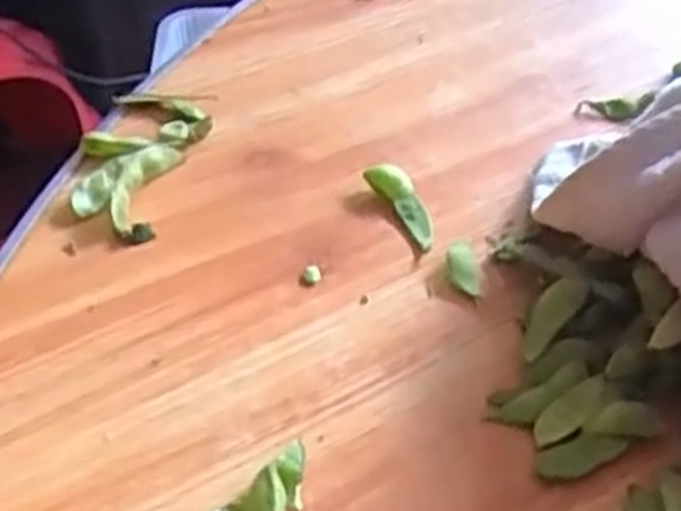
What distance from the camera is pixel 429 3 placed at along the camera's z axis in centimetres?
55.0

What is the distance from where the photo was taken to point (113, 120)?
469 mm

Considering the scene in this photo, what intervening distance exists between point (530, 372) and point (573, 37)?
0.770ft

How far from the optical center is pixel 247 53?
520mm

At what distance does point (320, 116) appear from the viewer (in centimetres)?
47.3

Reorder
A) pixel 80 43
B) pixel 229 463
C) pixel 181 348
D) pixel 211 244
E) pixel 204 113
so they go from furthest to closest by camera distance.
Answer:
pixel 80 43, pixel 204 113, pixel 211 244, pixel 181 348, pixel 229 463

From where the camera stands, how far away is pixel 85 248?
409 millimetres

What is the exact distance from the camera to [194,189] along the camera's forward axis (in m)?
0.434

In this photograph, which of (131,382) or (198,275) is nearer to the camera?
(131,382)

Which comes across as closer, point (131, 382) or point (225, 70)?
point (131, 382)

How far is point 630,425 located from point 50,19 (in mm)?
1062

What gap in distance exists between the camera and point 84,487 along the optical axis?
32.4 centimetres

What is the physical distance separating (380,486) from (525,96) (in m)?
0.234

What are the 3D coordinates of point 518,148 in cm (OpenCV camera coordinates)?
(8.1, -4.8, 45.5)

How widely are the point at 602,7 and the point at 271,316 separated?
0.908ft

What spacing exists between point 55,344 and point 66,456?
2.03 inches

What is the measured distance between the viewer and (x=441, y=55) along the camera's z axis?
0.513 m

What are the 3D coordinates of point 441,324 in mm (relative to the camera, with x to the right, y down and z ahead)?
(38, 26, 374)

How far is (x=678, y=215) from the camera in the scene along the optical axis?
0.328m

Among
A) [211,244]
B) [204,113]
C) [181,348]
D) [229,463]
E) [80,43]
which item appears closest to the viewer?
[229,463]

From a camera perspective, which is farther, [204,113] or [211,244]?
[204,113]

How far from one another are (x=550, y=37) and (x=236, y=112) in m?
0.169

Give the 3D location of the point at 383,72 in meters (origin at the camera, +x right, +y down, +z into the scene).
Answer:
(0.021, -0.090, 0.498)
